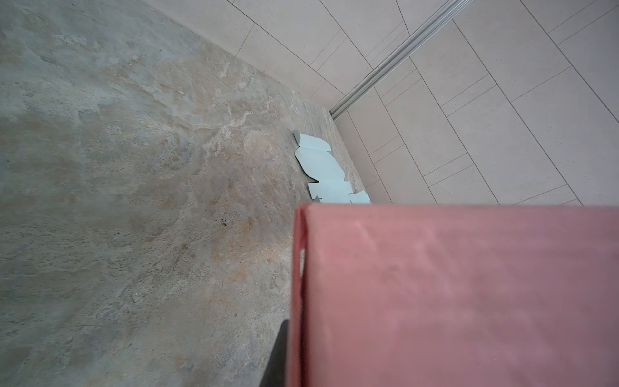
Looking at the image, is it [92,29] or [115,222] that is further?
[92,29]

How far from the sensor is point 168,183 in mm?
266

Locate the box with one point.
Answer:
(452, 294)

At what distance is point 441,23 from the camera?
0.675 metres

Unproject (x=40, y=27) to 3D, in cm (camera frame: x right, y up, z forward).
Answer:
(-28.4, 18.5, 23.8)

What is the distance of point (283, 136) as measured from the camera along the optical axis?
513 millimetres

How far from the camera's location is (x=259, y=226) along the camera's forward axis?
0.342 m

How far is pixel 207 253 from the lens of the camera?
264 millimetres

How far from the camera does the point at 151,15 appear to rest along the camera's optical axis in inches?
14.59

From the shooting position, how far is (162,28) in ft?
1.236

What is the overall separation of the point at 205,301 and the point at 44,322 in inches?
4.66

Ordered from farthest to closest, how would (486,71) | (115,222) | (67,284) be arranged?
(486,71) > (115,222) > (67,284)

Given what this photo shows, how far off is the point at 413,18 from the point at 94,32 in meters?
0.786

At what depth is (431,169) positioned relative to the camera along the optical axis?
0.712 meters

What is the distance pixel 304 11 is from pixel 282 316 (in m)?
0.620

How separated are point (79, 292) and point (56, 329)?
0.025 meters

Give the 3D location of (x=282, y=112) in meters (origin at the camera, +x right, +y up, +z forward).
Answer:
(-0.044, 0.226, 0.562)

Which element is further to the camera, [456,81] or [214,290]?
[456,81]
